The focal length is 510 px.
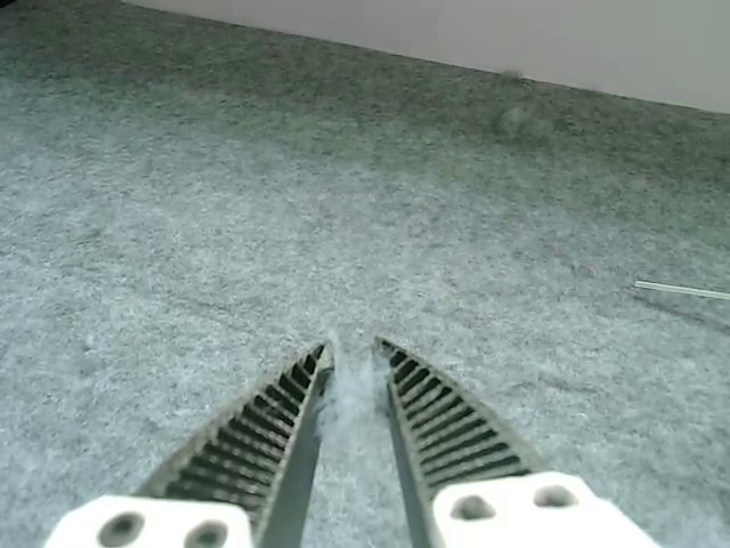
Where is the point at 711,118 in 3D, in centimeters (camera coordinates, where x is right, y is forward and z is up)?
(26.1, 38.9, 11.9)

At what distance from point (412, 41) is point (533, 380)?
31.9 centimetres

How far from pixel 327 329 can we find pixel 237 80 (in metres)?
0.25

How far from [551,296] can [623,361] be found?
4.5cm

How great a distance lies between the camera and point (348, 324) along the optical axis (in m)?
0.24

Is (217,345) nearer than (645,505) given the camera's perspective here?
No

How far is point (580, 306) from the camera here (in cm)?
25.8

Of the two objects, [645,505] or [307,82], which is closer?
[645,505]

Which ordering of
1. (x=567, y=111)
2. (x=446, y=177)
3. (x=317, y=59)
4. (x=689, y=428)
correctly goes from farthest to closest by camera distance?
(x=317, y=59)
(x=567, y=111)
(x=446, y=177)
(x=689, y=428)

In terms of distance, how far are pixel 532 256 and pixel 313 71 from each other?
0.24m

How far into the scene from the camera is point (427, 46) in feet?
1.41

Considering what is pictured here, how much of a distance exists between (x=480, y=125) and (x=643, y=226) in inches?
5.14

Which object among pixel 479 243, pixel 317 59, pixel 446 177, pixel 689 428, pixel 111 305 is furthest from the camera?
pixel 317 59

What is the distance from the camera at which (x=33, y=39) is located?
42.4 cm

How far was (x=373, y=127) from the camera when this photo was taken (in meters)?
0.36

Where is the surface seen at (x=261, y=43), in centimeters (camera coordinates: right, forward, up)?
(-8.8, 43.9, 19.6)

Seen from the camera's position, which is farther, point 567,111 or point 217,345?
point 567,111

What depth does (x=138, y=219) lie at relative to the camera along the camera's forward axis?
0.934 ft

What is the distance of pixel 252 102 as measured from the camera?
0.38m

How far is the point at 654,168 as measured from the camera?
342 mm

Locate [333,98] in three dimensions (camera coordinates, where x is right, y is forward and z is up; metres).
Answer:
(-0.024, 0.383, 0.131)

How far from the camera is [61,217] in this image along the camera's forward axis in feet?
0.93

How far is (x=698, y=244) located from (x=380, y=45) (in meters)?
0.29
